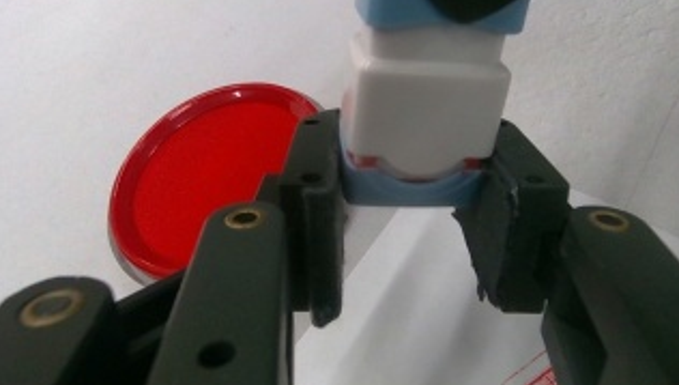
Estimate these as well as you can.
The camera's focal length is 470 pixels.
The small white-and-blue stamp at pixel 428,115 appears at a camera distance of 0.086 m.
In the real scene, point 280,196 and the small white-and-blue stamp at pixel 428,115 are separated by 0.031 m, point to point.
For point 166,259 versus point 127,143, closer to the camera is point 166,259.
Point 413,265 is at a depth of 0.133 m.
